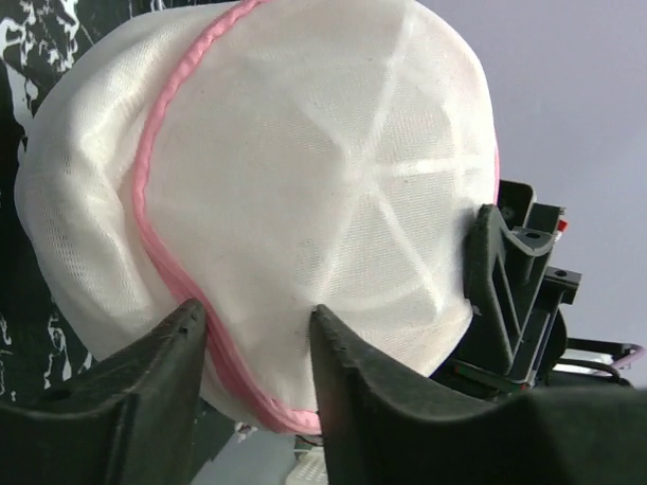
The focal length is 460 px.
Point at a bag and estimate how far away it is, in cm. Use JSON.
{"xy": [259, 172], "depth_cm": 14.9}
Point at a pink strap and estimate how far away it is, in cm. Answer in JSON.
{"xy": [282, 418], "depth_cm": 14.2}
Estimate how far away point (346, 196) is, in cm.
15.0
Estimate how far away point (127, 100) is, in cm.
14.6
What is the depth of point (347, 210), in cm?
15.1
